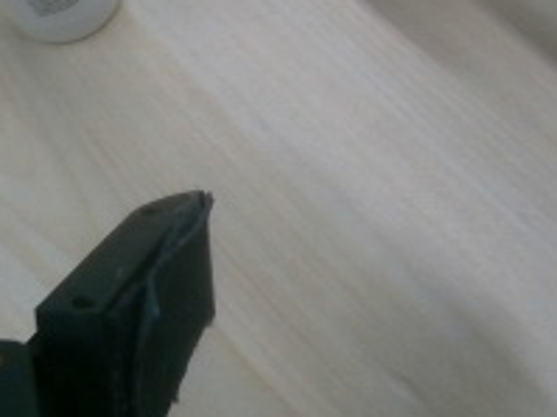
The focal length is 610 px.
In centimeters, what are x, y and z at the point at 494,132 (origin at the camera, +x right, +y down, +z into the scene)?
(5.5, -1.9, 14.8)

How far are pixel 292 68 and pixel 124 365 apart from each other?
0.11 meters

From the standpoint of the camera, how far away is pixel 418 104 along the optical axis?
15.2 centimetres

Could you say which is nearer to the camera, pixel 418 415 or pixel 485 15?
pixel 418 415

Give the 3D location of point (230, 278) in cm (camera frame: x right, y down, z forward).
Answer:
(-1.0, 1.6, 14.6)

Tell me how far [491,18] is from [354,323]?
0.09 m

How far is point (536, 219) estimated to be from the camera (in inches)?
5.52

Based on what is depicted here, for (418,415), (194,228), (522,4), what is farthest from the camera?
(522,4)

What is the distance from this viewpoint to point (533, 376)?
131 millimetres

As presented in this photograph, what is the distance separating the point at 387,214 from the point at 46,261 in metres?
0.08

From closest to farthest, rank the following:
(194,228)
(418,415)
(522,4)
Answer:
1. (194,228)
2. (418,415)
3. (522,4)

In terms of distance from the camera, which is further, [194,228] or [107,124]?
[107,124]

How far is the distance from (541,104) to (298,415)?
0.10 meters

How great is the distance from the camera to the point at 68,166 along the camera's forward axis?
159 millimetres

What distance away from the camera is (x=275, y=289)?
0.471 ft

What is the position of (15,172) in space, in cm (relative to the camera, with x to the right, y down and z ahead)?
(-6.5, -0.9, 16.1)

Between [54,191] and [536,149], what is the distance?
0.12 meters

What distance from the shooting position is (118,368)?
2.74 inches

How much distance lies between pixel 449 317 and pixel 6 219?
4.29 inches

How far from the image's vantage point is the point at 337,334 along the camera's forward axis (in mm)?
139

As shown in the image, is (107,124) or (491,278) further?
(107,124)

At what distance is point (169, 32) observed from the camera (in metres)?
0.17

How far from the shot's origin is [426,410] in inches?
5.18
